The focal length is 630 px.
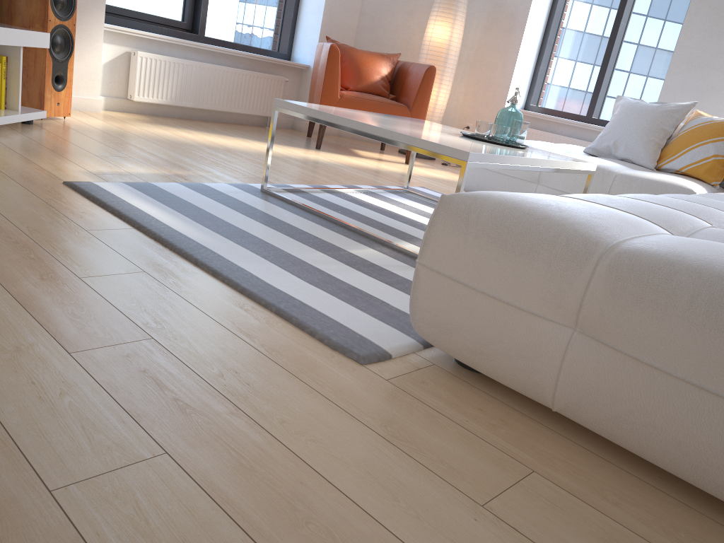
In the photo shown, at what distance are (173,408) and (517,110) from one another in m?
2.35

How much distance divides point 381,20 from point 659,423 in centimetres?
544

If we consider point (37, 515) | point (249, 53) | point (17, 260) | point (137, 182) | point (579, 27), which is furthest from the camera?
point (579, 27)

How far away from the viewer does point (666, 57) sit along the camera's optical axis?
5.18m

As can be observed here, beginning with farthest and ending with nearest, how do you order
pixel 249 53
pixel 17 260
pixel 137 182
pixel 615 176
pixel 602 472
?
pixel 249 53 → pixel 615 176 → pixel 137 182 → pixel 17 260 → pixel 602 472

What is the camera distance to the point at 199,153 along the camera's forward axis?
12.0 feet

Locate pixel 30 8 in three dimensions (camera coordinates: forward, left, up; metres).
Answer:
(3.48, 1.84, 1.46)

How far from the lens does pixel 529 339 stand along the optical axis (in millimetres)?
1307

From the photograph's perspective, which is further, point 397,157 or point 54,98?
point 397,157

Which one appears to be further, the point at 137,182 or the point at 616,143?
the point at 616,143

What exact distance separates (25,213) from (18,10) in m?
2.13

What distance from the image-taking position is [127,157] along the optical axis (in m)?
3.17

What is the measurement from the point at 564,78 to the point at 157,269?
5025 mm

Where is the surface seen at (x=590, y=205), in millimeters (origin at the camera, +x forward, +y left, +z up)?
(1518, -552, 160)

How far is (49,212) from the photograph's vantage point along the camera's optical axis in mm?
2061

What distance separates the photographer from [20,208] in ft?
6.70

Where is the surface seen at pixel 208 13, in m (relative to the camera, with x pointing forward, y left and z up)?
(5.29, 1.29, 2.18)

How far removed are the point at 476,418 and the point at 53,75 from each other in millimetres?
3418

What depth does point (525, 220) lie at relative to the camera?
1328 mm

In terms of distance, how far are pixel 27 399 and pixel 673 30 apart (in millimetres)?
5568

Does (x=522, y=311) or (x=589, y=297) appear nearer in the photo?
(x=589, y=297)

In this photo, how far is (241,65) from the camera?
17.5 feet

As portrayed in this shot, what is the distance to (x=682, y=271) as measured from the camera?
1136 mm
